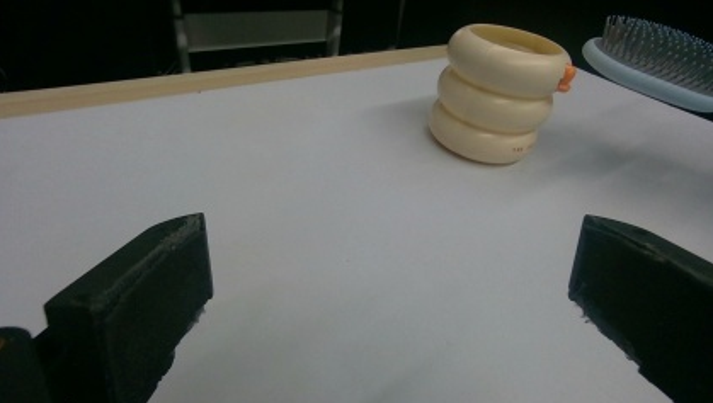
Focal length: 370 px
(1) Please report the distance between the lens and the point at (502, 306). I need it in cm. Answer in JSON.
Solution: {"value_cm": 21.6}
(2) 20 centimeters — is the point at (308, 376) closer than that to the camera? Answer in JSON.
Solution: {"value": true}
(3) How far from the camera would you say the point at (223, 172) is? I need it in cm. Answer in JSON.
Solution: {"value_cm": 27.3}
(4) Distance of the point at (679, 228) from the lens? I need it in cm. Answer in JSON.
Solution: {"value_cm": 30.4}
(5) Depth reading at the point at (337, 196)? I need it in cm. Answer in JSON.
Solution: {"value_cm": 27.0}
